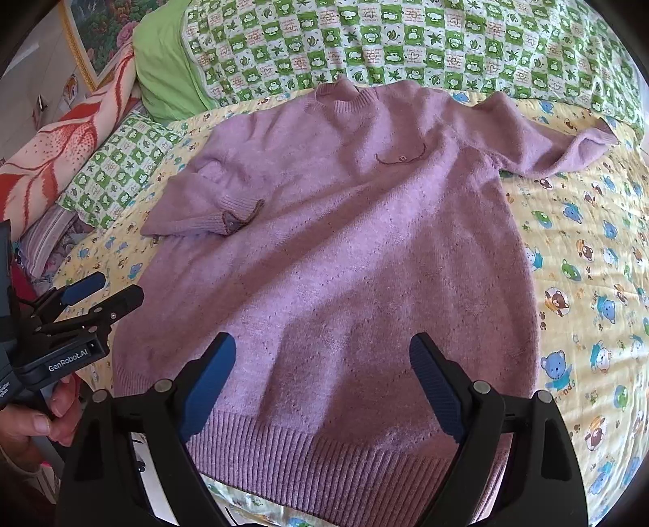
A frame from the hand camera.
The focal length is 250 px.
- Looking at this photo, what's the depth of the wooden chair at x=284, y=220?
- No wooden chair in view, so I can't say.
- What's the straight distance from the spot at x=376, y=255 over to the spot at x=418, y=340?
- 13.9 centimetres
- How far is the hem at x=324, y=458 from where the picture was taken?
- 14.0 centimetres
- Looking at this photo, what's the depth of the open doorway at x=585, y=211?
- I can't spot any open doorway.
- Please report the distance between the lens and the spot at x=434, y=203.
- 25.2 centimetres
